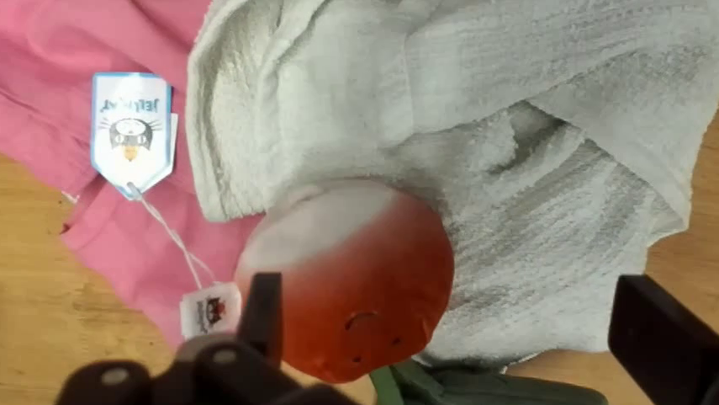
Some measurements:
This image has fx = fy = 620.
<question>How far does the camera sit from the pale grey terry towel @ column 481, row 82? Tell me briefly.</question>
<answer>Looks like 21.9 centimeters.</answer>
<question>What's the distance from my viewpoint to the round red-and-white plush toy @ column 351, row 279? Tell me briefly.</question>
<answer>Roughly 20.8 centimeters.</answer>
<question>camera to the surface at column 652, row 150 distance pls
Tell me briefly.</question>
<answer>It's 24.8 centimeters away.</answer>
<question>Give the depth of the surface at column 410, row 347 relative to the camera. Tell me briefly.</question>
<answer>Depth: 22.2 centimeters.</answer>
